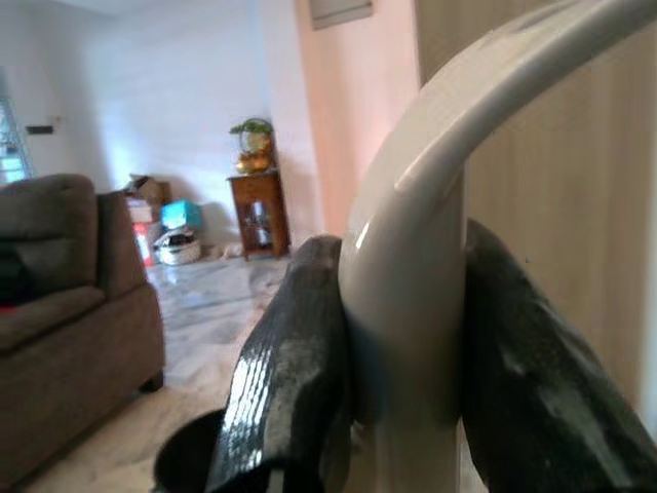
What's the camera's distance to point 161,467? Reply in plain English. Looking through the camera, point 161,467 is about 91.0cm away.
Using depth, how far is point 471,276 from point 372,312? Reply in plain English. The Euclidean distance from point 471,276 to point 372,312 measures 1.7cm.
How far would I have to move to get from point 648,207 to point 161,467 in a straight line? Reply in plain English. distance from point 648,207 to point 161,467 is roughly 121.4cm
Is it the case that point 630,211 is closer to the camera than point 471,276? No.
